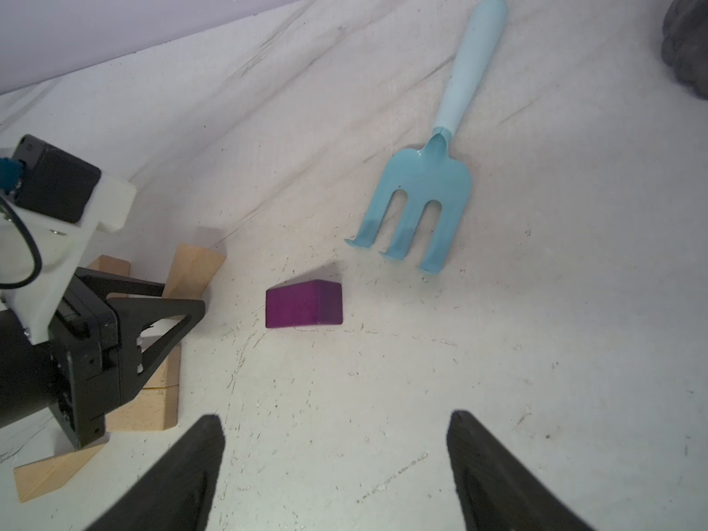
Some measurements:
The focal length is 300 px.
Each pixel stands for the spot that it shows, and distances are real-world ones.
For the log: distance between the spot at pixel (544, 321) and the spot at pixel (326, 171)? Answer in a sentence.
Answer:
Taking depth into account, the spot at pixel (544, 321) and the spot at pixel (326, 171) are 19.0 cm apart.
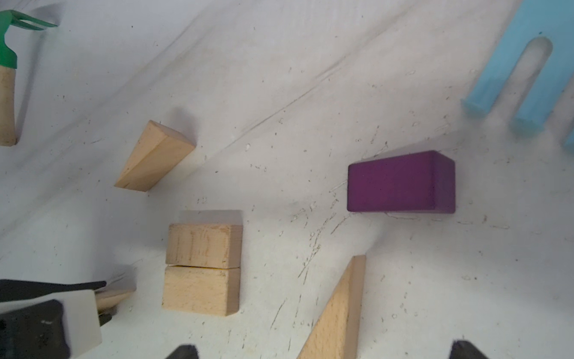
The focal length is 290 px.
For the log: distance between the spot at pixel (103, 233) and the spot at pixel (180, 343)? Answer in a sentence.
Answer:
Taking depth into account, the spot at pixel (103, 233) and the spot at pixel (180, 343) are 13.6 cm apart.
